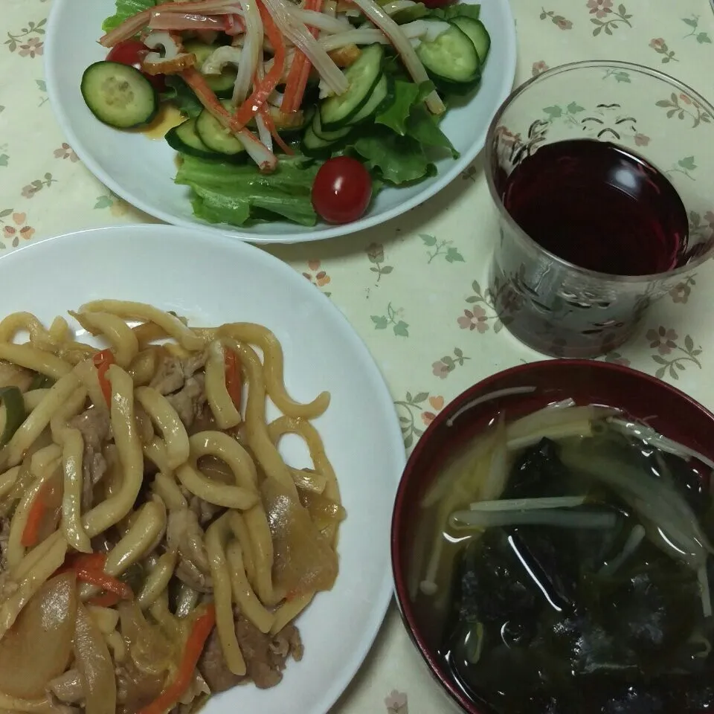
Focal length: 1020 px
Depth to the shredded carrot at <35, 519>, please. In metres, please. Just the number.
0.339
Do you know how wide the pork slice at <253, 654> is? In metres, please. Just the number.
0.027
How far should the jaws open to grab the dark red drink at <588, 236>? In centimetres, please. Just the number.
6.3
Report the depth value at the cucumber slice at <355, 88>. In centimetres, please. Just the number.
41.0
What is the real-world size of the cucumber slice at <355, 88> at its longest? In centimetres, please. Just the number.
4.0
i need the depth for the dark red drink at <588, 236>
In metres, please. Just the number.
0.353
